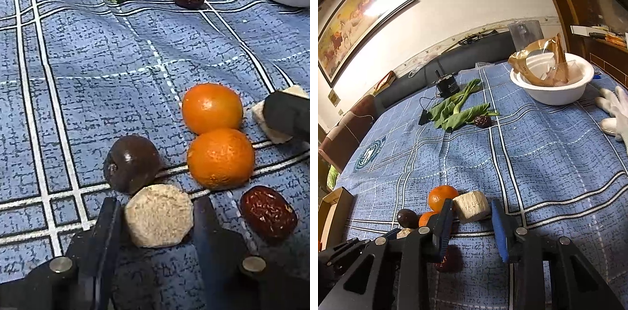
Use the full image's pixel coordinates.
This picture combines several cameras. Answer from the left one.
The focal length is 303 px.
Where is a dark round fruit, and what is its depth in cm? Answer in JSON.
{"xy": [132, 163], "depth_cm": 12.2}
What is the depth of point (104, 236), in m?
0.095
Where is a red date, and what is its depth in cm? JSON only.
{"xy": [268, 213], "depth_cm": 12.6}
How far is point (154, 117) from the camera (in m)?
0.164
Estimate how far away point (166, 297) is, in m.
0.108
